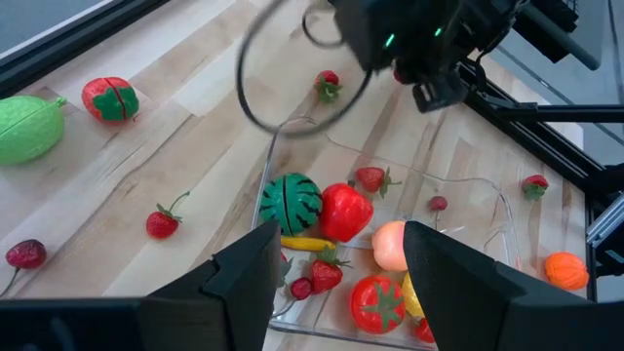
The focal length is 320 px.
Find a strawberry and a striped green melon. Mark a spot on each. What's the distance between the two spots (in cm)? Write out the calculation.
Strawberry: pixel (163, 222), depth ≈ 27.9 cm
Striped green melon: pixel (291, 204), depth ≈ 28.6 cm
Difference across the image ≈ 11.4 cm
Depth difference = 28.6 - 27.9 = 0.7 cm
Straight-line distance = √(difference across the image² + depth difference²) = √(11.4² + 0.7²) = 11.4 cm
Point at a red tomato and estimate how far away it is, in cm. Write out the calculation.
Location: (375, 300)
Edge pixels: (351, 310), (402, 298)
Span in pixels = √((402 - 351)² + (310 - 298)²) = 52 px
Real span ≈ 5.0 cm
Depth = focal length · real span / span in pixels = 320 · 5.0 / 52 = 30.8 cm
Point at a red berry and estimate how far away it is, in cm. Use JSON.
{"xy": [302, 284], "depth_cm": 30.0}
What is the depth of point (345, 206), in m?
0.313
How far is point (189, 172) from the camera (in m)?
0.326
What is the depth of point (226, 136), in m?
0.358
